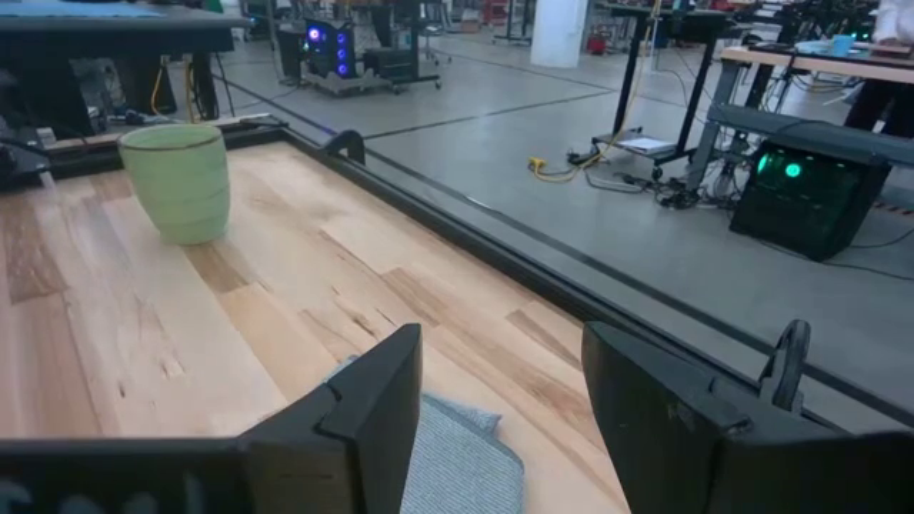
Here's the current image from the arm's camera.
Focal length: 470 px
Measured from the camera, what are the coordinates of the green mug along x right, y down, z forward? Please use centimetres.

[-25.5, -9.3, 41.1]

